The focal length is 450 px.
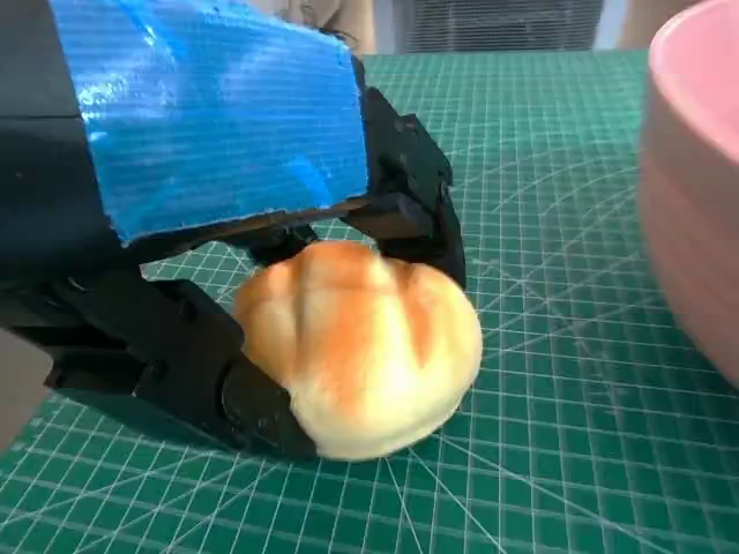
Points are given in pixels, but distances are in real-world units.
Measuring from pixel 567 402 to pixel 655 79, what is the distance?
10.2cm

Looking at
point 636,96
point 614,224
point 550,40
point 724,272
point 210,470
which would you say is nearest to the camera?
point 724,272

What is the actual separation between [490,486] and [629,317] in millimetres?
90

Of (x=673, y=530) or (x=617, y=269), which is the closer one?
(x=673, y=530)

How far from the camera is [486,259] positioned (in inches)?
8.17

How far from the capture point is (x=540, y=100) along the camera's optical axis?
1.042ft

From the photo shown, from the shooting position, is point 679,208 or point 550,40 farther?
point 550,40

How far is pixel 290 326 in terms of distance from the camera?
0.381 ft

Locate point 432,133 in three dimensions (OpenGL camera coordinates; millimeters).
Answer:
(42, 96, -297)

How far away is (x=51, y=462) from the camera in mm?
156

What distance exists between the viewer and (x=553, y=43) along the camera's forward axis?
121.4cm

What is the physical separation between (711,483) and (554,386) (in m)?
0.050

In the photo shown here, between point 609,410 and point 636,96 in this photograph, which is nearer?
point 609,410

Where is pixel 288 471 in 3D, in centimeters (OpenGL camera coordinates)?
(-2.6, -6.2, -14.7)

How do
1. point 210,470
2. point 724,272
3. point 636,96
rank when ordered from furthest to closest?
point 636,96, point 210,470, point 724,272

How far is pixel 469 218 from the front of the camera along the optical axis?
0.230 metres

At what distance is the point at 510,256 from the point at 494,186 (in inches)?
2.29

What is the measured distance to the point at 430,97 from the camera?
1.105 ft

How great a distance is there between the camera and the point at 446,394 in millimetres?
117

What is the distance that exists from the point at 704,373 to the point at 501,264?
0.277 feet

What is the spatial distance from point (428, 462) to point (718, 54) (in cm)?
17.9

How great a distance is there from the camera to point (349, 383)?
10.7 cm

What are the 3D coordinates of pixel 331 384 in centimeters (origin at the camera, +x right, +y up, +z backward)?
(-0.9, -2.5, -10.7)
